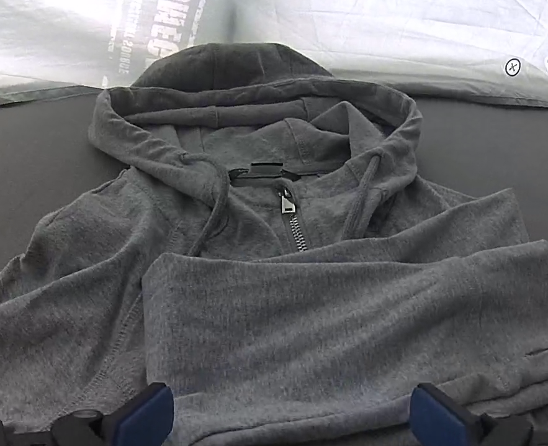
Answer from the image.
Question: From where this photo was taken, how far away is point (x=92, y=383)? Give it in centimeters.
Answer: Its depth is about 19.8 centimeters.

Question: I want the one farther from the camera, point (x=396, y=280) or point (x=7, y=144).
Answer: That would be point (x=7, y=144).

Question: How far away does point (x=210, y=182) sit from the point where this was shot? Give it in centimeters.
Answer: Roughly 30.0 centimeters.

